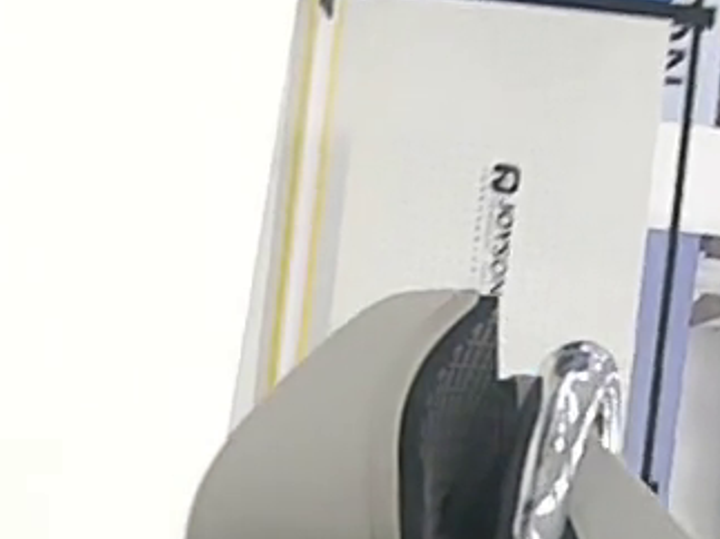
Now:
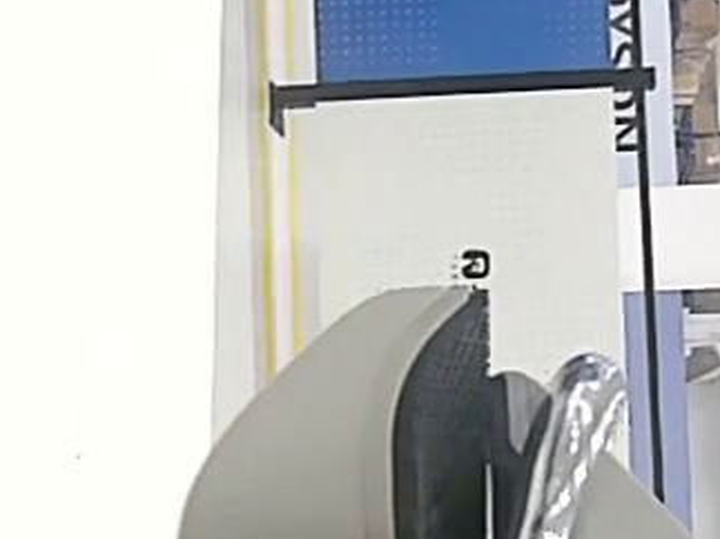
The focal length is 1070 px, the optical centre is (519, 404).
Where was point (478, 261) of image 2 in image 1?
[507, 176]
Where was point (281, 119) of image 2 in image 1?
[332, 0]
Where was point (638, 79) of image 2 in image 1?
[697, 15]
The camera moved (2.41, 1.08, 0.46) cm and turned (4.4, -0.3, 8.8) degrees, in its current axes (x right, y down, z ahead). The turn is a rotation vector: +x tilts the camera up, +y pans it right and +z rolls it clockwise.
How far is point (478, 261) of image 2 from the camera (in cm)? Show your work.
Match in image 1: (507, 176)
Lens distortion: small
Corrected for the turn = (507, 176) rotated by (-4.4, 0.3, -8.8) degrees = (485, 264)
Shift in x = 485 - 478 = 7 px, too small to triangulate
Depth by eye: about 320.0 cm
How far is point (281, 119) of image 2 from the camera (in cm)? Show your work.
Match in image 1: (332, 0)
Lens distortion: small
Corrected for the turn = (332, 0) rotated by (-4.4, 0.3, -8.8) degrees = (290, 123)
Shift in x = 290 - 281 = 9 px, too small to triangulate
Depth by eye: about 327.9 cm
